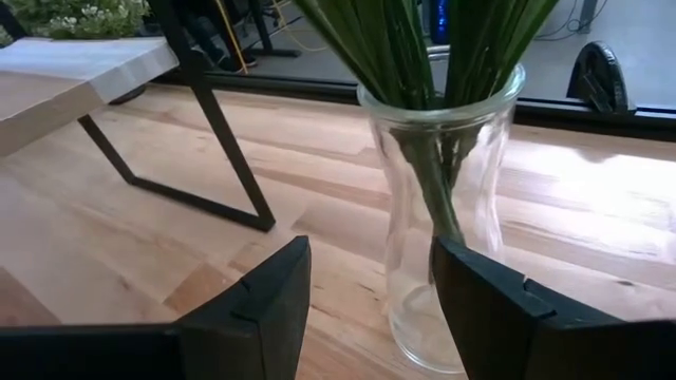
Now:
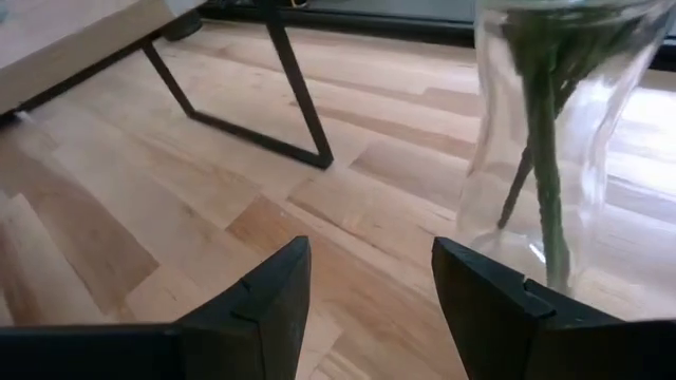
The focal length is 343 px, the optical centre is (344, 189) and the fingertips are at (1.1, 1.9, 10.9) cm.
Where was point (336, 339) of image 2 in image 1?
out of view
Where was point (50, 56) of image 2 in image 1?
out of view
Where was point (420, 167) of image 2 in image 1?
[357, 224]
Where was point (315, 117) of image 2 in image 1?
[252, 179]
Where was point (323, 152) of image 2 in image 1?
[264, 214]
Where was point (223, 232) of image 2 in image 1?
[161, 306]
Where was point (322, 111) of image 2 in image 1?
[263, 172]
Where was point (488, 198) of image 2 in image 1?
[414, 256]
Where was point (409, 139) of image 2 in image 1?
[346, 198]
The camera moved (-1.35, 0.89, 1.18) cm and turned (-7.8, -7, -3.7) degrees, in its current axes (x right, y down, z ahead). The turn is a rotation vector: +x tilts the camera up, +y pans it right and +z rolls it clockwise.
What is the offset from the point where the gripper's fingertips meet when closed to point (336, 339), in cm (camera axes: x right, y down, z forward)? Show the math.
In image 1: out of view, so can't triangulate
Estimated depth: about 17.3 cm
Right of the camera = (x - centre x) * depth / focal length = (336 - 344) * 17.3 / 343 = -0.4 cm
Down from the camera = (y - centre y) * depth / focal length = (339 - 189) * 17.3 / 343 = 7.6 cm
From the fingertips = (right, down, depth) - fingertips = (-0.4, 7.6, 17.3) - (1.1, 1.9, 10.9) = (-1.5, 5.7, 6.4) cm
Between the fingers? no
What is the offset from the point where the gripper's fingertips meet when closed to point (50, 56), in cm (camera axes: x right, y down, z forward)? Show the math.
In image 1: out of view, so can't triangulate
Estimated depth: about 12.0 cm
Right of the camera: about -10.5 cm
Down from the camera: about -4.7 cm
From the fingertips = (right, down, depth) - fingertips = (-10.5, -4.7, 12.0) - (1.1, 1.9, 10.9) = (-11.6, -6.6, 1.1) cm
Between the fingers? no
